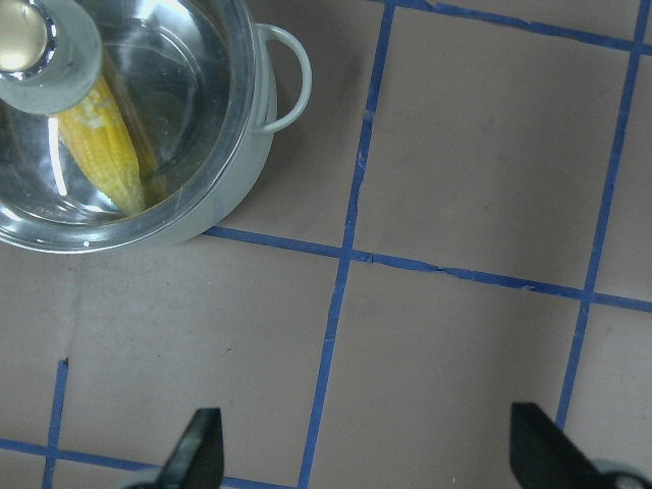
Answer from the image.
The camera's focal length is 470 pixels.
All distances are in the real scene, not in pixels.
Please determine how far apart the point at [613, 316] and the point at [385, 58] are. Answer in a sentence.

As the crow flies, the point at [613, 316] to the point at [385, 58] is 32.9 cm.

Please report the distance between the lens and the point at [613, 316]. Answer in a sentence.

The distance between the lens and the point at [613, 316] is 45.7 cm.

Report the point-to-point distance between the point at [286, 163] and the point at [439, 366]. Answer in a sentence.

The distance separating the point at [286, 163] and the point at [439, 366] is roughly 24.2 cm.

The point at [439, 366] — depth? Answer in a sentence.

Relative to the camera, the point at [439, 366] sits at a depth of 45.6 cm.

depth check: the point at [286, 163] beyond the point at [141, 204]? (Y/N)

Y

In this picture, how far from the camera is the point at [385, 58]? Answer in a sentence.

The point at [385, 58] appears at a camera distance of 43.7 cm.

